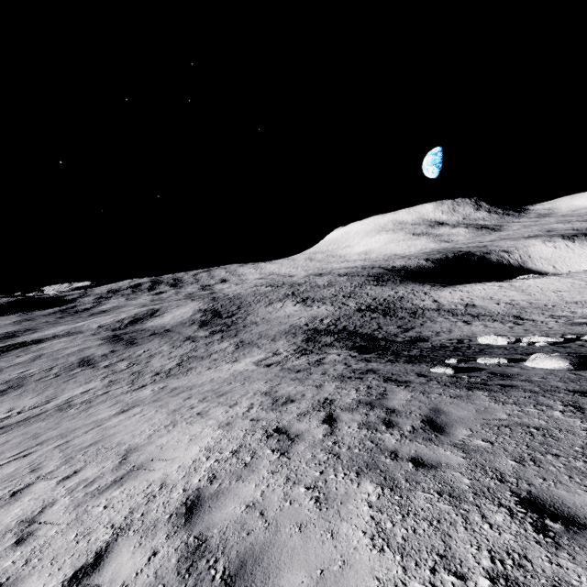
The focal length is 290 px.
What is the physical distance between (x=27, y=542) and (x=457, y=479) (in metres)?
5.92

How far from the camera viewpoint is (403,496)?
3.28 m

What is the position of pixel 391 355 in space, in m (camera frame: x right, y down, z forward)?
(5.16, 3.27, 15.52)

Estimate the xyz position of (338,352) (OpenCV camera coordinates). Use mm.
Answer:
(3062, 3990, 19797)

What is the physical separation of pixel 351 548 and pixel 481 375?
6.97 metres

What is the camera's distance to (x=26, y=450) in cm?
1003

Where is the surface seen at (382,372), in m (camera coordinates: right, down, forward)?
(3.09, 2.74, 10.13)

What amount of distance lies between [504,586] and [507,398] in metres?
4.40

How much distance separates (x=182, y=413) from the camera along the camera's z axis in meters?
9.60

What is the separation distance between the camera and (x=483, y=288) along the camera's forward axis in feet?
146

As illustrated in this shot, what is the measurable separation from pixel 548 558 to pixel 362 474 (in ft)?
6.30

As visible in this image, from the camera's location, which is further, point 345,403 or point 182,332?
point 182,332

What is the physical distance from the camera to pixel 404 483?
11.5 ft

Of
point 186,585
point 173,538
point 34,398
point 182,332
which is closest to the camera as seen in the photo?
point 186,585

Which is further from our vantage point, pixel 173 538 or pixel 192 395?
pixel 192 395

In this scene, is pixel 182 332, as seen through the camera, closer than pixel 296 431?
No

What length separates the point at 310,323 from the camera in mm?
39531

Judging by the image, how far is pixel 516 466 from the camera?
3512 millimetres

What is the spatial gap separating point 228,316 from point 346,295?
77.8 feet

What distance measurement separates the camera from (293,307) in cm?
5609

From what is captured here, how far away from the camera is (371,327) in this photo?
3228 cm

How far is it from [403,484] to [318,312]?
145 feet

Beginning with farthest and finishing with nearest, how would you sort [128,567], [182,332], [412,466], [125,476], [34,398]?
[182,332], [34,398], [125,476], [412,466], [128,567]
